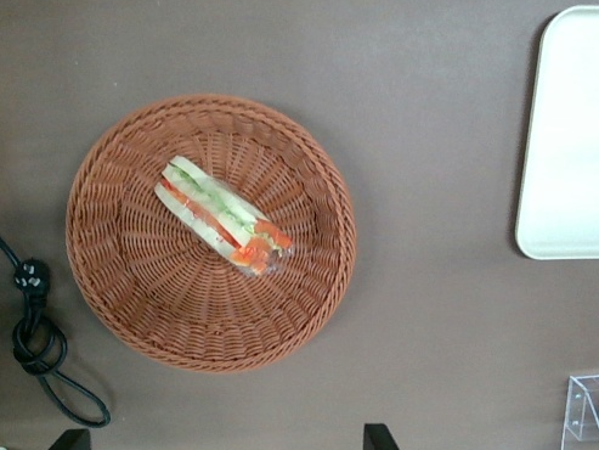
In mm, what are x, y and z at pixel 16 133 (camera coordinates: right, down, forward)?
(-280, -90, 468)

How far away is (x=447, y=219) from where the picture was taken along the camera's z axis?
1.642 ft

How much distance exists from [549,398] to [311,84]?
1.492ft

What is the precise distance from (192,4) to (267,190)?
0.186m

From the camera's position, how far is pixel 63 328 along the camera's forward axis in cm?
51.4

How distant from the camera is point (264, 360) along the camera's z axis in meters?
0.484

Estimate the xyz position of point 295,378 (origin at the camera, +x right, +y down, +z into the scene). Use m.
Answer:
(-0.004, 0.178, 0.534)

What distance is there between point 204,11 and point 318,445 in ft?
1.607

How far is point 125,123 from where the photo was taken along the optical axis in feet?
1.405

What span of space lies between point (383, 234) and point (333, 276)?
0.238ft

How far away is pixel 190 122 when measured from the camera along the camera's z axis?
44.8cm

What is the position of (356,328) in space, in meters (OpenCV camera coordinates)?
(0.064, 0.117, 0.523)

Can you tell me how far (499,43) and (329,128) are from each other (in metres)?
0.181

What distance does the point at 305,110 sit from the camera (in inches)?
18.62

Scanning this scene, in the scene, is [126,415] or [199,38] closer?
[199,38]

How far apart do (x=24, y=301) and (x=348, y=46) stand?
43.0 cm

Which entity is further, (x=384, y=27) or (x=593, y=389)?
(x=593, y=389)

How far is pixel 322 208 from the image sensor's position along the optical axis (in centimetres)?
47.2

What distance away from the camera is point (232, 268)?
1.627 feet

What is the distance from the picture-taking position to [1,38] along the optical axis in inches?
17.71
